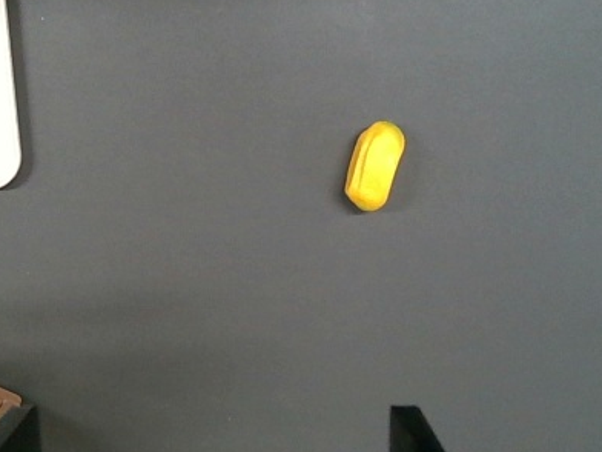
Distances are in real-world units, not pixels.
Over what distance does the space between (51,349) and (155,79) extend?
30.4 cm

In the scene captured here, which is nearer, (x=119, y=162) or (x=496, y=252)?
(x=119, y=162)

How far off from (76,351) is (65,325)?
3.1 cm

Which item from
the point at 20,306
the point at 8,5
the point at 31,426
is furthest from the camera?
the point at 20,306

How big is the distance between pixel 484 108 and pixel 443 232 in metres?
0.127

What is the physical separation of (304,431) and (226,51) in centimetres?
40.1

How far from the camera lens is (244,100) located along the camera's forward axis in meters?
0.569

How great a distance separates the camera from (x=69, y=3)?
0.543 m

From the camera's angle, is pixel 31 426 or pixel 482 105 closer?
pixel 31 426

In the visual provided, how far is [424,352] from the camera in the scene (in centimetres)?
62.9

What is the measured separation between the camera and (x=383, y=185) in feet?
1.814

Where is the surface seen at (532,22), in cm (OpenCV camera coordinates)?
(21.5, -19.1, 57.1)

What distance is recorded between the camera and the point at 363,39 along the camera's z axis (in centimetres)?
56.4

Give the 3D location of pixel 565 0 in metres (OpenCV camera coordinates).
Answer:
(0.245, -0.210, 0.569)

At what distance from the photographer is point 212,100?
567mm

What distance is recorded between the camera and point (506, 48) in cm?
57.4

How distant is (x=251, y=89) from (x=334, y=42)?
9.0cm

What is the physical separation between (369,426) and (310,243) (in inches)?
8.25

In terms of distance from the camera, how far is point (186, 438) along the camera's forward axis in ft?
2.082

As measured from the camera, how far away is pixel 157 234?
1.935 feet

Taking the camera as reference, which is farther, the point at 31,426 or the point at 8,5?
the point at 8,5

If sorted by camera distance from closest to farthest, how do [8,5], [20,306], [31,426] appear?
1. [31,426]
2. [8,5]
3. [20,306]

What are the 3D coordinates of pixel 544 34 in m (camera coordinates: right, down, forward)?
(0.227, -0.180, 0.573)
